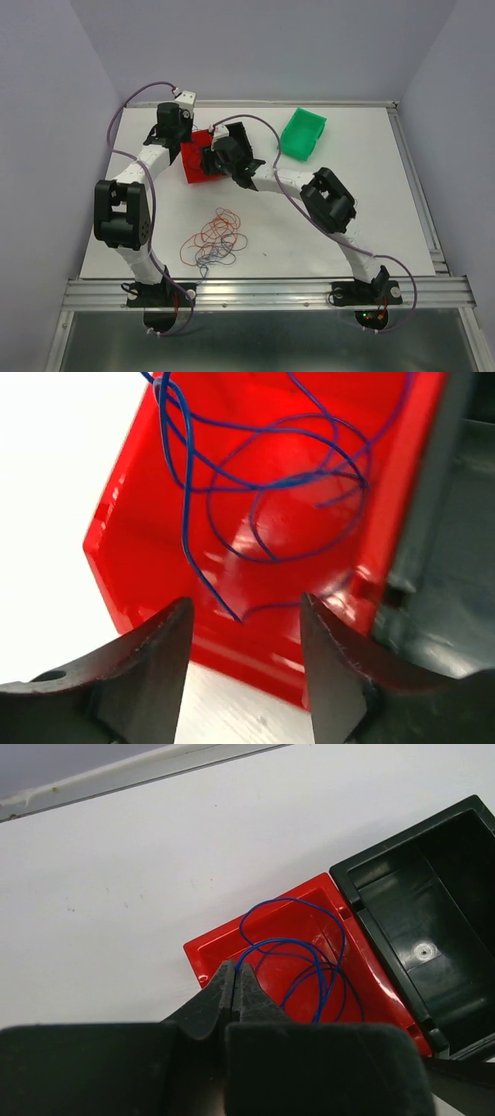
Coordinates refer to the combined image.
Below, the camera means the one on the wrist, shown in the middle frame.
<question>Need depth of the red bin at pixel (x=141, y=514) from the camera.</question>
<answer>17.1 cm</answer>
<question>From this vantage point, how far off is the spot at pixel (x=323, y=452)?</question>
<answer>21.9 cm</answer>
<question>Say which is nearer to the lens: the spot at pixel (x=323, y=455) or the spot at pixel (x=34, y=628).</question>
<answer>the spot at pixel (x=323, y=455)</answer>
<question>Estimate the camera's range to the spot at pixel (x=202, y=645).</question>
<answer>17.6 cm</answer>
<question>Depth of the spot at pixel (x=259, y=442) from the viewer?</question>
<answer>23.1 cm</answer>
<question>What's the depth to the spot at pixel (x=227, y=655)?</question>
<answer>17.3 cm</answer>
